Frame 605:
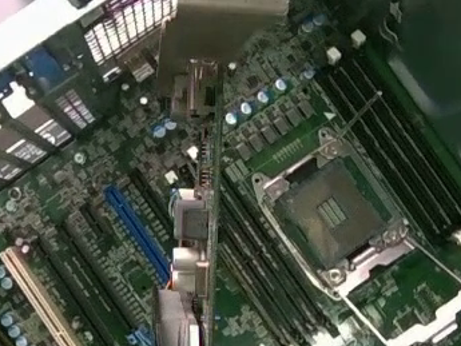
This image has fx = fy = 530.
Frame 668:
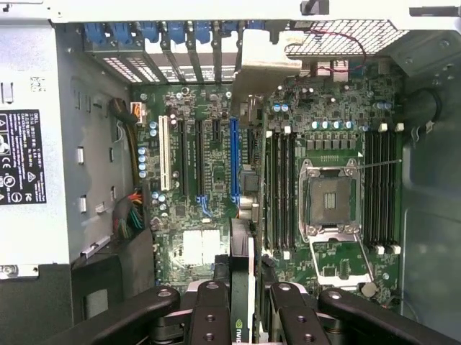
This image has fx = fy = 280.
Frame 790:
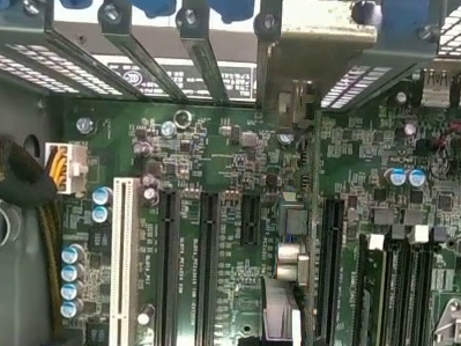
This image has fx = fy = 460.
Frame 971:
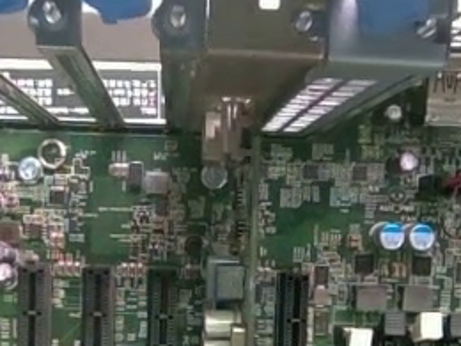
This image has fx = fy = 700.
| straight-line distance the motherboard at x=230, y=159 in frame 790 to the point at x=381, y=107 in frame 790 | 80 millimeters |
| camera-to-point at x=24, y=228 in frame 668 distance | 195 millimeters |
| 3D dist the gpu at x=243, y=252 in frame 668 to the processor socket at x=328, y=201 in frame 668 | 245 millimeters |
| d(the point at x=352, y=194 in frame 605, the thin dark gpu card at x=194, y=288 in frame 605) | 239 millimeters |
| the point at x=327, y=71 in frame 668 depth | 308 millimeters |
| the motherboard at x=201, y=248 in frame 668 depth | 343 millimeters |
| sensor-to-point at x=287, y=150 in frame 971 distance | 227 millimeters |
